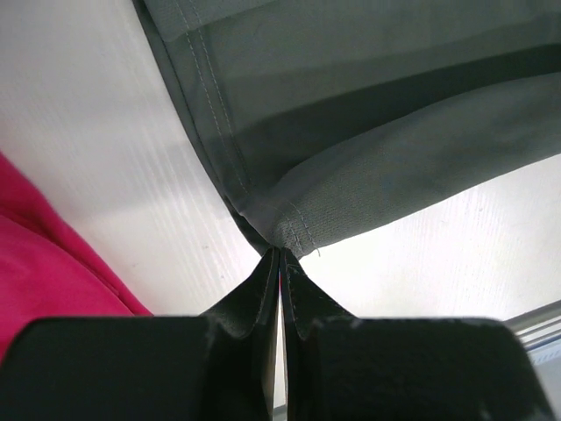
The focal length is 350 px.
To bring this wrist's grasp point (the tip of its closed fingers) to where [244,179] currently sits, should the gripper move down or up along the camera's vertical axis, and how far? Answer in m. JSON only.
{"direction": "up", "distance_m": 0.042}

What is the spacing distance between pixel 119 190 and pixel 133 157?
2.4cm

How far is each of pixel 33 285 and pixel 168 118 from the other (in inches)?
4.84

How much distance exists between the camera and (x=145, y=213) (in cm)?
22.0

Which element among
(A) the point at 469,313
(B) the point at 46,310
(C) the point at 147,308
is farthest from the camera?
(A) the point at 469,313

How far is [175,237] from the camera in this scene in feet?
0.78

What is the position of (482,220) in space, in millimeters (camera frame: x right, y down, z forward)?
(187, 1, 307)

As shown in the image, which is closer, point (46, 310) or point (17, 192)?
point (17, 192)

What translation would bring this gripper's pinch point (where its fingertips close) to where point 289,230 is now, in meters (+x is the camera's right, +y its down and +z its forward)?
(0.008, -0.012, 0.019)

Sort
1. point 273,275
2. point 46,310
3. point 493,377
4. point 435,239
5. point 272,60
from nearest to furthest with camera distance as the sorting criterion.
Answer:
point 493,377, point 273,275, point 272,60, point 46,310, point 435,239

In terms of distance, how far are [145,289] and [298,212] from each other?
147 millimetres

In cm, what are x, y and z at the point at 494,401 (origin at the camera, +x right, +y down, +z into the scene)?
(1.9, 1.5, 2.9)

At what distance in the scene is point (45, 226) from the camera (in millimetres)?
194

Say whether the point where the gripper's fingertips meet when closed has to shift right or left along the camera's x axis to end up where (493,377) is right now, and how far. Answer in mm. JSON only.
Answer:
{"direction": "right", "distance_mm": 21}

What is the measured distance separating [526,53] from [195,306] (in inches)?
11.85

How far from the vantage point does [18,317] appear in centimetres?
20.5

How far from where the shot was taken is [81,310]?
22.3 centimetres

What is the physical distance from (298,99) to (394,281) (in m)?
0.20

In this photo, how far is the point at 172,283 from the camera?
10.20 inches

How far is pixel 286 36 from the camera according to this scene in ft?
0.60

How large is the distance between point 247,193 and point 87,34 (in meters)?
0.12

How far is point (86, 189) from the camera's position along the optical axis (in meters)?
0.20

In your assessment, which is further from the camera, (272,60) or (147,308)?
(147,308)

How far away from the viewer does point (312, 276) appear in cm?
29.3

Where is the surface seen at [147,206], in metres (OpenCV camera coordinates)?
(-0.081, -0.008, 0.217)

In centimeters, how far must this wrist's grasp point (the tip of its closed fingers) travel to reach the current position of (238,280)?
13.3

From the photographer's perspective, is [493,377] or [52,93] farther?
[52,93]
